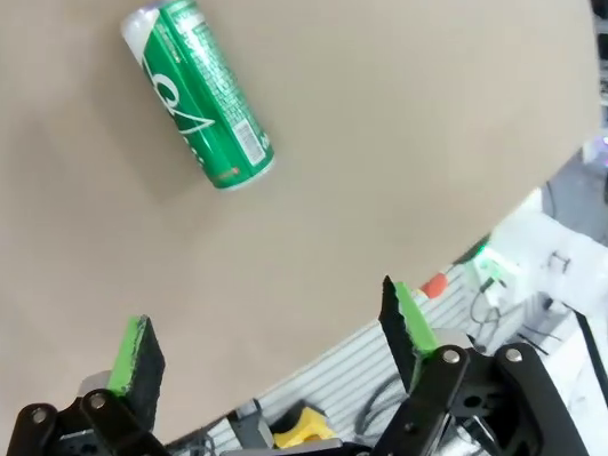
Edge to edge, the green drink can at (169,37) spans 5.0 centimeters.
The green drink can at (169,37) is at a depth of 23.8 centimeters.
